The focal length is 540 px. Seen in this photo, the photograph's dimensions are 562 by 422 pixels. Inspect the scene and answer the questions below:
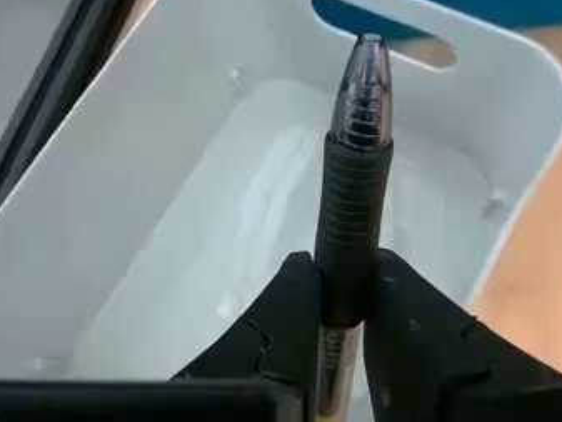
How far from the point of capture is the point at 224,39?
0.22m

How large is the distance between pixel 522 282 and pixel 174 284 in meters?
0.14

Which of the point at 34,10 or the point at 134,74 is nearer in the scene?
the point at 134,74

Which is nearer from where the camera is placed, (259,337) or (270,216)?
(259,337)

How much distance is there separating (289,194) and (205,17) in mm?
82

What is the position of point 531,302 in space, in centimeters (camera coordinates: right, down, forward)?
(9.7, 3.5, 20.9)

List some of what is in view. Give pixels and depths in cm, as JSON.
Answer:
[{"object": "white bin", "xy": [524, 52], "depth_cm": 15.6}]

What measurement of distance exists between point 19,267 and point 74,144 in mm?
46

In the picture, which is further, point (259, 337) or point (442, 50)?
point (442, 50)

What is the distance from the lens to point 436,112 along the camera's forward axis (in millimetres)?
212

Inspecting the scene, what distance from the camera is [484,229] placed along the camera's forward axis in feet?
0.72

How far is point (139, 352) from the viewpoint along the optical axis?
0.749ft

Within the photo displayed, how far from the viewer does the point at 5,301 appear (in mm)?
186

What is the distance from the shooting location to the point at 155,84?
7.85 inches

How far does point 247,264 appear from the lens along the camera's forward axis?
9.14 inches

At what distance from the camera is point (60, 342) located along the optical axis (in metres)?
0.23

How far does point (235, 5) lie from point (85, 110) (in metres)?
0.07

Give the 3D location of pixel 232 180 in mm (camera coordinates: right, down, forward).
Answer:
(-22, -14, 244)
